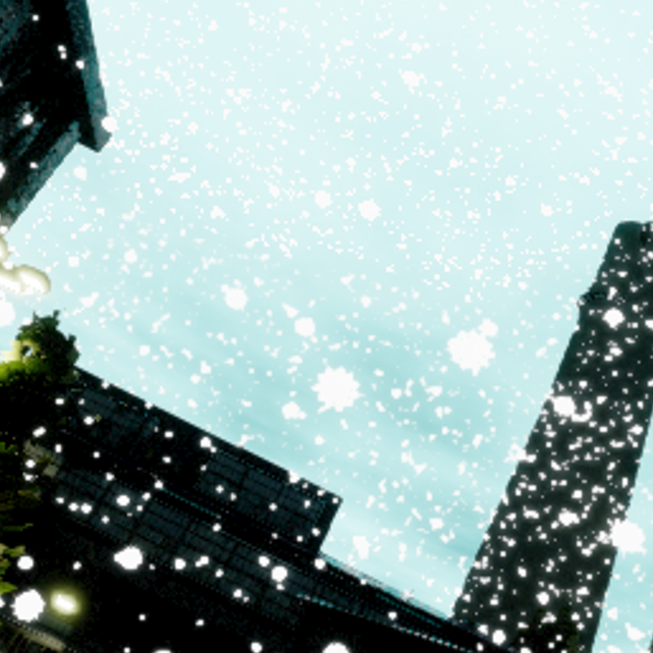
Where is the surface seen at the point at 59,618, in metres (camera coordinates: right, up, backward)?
(-6.90, -7.68, -21.14)

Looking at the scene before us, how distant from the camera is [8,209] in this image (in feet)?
72.6

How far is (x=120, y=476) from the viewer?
2273 cm

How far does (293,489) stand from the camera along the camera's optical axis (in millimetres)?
26333

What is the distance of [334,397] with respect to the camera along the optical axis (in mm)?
3099

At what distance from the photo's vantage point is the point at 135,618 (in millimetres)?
21210

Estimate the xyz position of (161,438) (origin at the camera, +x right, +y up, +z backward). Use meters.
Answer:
(-5.28, -3.72, -26.37)

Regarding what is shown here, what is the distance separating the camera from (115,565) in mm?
21722

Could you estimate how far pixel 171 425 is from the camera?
26.6 meters

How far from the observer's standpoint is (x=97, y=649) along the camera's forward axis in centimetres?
2092

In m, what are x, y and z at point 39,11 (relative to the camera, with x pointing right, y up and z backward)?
(-6.74, 7.36, -20.08)

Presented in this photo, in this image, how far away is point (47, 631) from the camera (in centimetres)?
2097

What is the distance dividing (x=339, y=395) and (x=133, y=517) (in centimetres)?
2069
